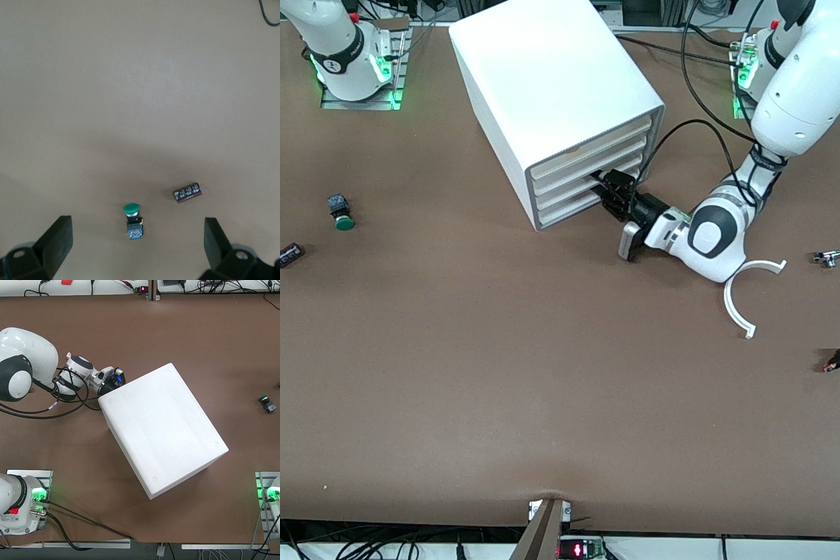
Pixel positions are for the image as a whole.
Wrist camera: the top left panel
Query: Quick one: depth of the button near column 132, row 221?
Result: The button near column 132, row 221 appears at a camera distance of 53.6 cm.
Query: Quick check: how far is the button near column 132, row 221 from the spot at column 144, row 58?
Result: The actual distance between the button near column 132, row 221 and the spot at column 144, row 58 is close to 38.1 cm.
Query: I'm wondering how far the spot at column 192, row 116 is from the spot at column 233, row 120.
Result: Straight-line distance, the spot at column 233, row 120 to the spot at column 192, row 116: 9.5 cm.
Query: Not the pixel distance, the real one: how far is the spot at column 65, row 163 from the spot at column 121, row 85?
Result: Measured point to point, the spot at column 65, row 163 and the spot at column 121, row 85 are 23.2 cm apart.
